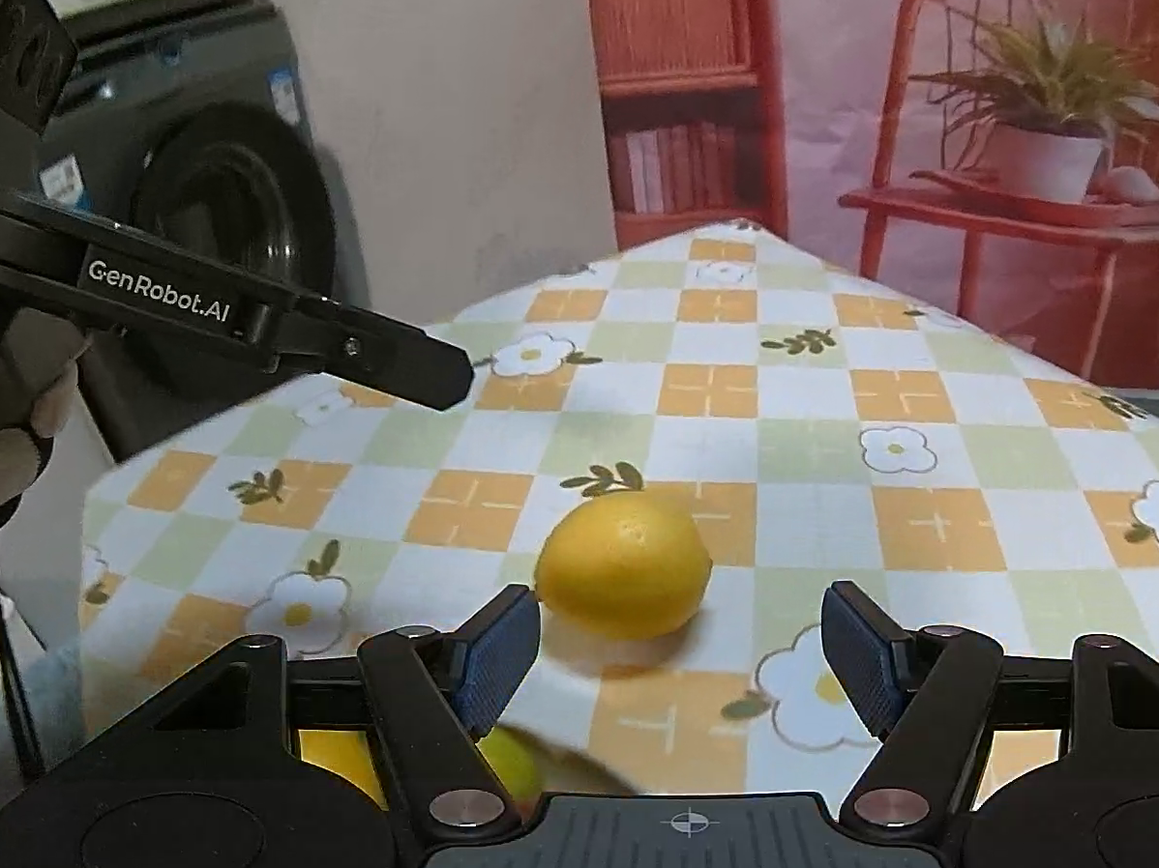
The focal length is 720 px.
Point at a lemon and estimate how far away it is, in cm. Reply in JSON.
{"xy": [625, 564], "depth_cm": 23.5}
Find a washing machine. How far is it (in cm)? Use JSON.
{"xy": [179, 132], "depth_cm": 77.4}
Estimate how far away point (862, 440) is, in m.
0.356
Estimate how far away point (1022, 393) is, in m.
0.384
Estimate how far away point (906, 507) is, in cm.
31.2
